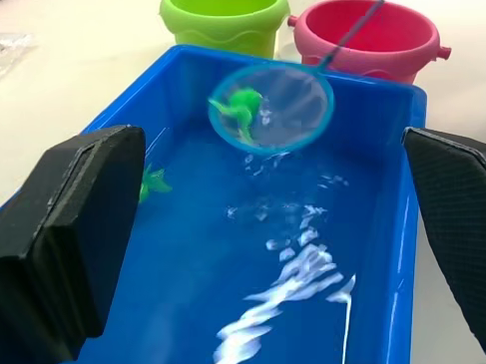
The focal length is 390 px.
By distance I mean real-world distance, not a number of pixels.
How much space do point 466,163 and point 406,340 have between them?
97 millimetres

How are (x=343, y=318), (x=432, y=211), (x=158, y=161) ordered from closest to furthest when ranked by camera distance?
(x=432, y=211) → (x=343, y=318) → (x=158, y=161)

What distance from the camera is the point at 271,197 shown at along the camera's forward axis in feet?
0.879

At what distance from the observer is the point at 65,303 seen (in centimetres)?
6.4

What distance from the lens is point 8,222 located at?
5.9cm

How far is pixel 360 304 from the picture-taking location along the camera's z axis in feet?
0.679

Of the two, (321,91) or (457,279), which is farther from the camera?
(321,91)

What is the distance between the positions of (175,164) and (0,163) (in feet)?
0.463

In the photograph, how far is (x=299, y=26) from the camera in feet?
0.985

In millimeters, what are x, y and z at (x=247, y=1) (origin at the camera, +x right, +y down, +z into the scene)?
(5, -188, 398)

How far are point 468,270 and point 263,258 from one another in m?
0.167

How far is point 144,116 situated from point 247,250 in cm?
11.3

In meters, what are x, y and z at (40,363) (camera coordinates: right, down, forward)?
(-0.032, 0.029, 0.065)

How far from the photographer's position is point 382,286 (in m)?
0.171

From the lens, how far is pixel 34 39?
488mm

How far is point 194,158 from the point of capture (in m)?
0.304

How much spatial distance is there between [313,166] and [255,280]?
0.340ft

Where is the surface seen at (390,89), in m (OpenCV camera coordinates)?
(0.098, -0.062, 0.256)

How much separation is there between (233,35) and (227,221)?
15.8 cm

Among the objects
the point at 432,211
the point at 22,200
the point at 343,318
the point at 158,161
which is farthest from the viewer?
the point at 158,161

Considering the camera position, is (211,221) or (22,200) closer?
(22,200)

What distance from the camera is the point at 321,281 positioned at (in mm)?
223

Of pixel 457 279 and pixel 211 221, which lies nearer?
pixel 457 279
